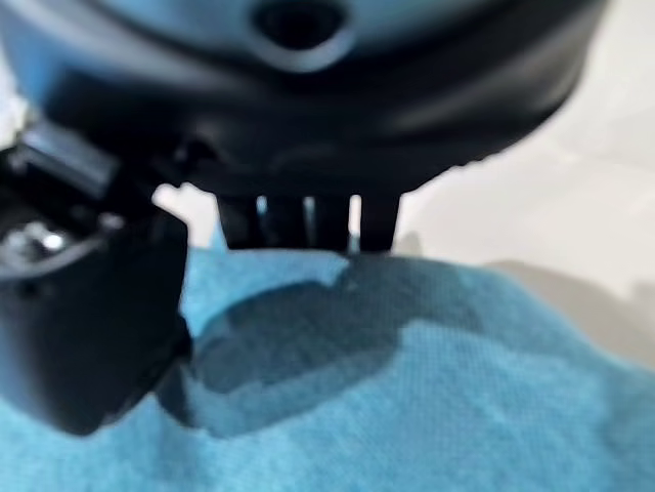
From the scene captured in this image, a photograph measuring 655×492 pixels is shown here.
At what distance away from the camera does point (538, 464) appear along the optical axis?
7.4 cm

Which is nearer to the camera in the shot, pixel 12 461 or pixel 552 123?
pixel 12 461

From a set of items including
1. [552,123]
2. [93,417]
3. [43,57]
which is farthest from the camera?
[552,123]

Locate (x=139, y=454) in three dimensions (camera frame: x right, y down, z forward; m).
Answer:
(-0.046, 0.049, 0.076)

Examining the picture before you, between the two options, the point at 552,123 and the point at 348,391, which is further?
the point at 552,123

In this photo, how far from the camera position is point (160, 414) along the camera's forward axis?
3.15 inches

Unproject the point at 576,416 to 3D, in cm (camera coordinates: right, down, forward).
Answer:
(6.5, 4.2, 8.0)

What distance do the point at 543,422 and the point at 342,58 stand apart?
0.10 meters

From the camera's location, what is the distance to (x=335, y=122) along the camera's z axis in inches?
2.12

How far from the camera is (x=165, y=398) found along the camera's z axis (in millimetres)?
82

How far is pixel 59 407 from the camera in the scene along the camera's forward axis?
6.4 centimetres

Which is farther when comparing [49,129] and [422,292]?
[422,292]

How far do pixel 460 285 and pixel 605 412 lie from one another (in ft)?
0.16

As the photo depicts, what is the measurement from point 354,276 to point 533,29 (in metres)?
0.07

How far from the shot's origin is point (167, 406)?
8.1 cm

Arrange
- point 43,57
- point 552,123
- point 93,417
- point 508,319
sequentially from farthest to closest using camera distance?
point 552,123
point 508,319
point 93,417
point 43,57

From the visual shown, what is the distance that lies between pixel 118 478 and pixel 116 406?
0.02 meters

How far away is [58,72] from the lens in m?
0.05

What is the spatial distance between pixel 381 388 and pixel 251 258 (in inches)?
2.23

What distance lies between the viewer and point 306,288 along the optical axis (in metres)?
0.10

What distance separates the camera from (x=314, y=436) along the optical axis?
77 mm

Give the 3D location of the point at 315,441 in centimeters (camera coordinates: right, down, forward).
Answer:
(-0.3, 4.6, 7.7)

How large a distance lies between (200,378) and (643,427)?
116mm
